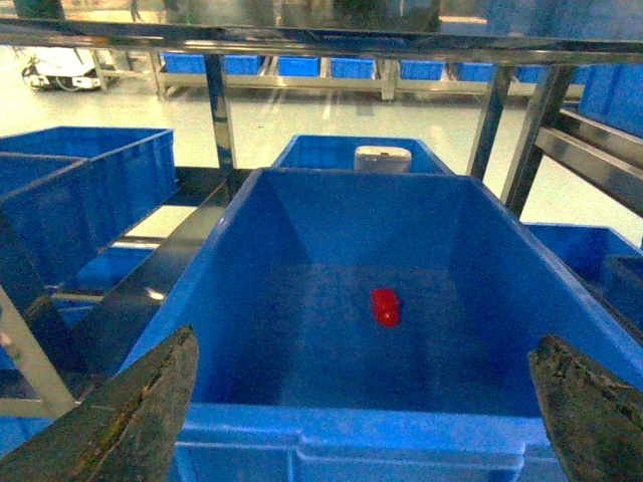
[request] If I'm looking through this camera, how far away is the red block at pixel (384, 307)? Reply in plain English.
[reply] Close to 21.9in.
[request] Test: the red block at pixel (384, 307) width greater than 0.6in? Answer yes or no.
[reply] Yes.
